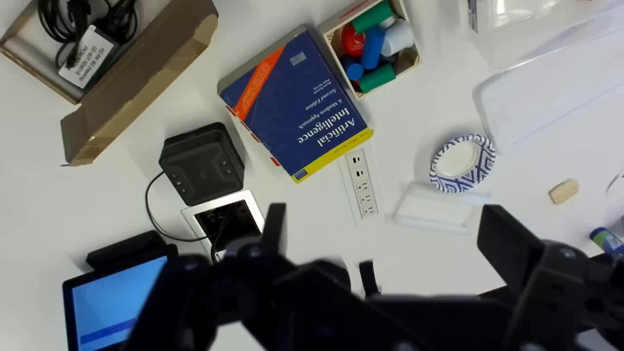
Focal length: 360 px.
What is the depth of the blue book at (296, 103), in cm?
67.8
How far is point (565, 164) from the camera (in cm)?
87.9
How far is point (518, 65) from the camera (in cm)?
71.2
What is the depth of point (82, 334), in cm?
71.2
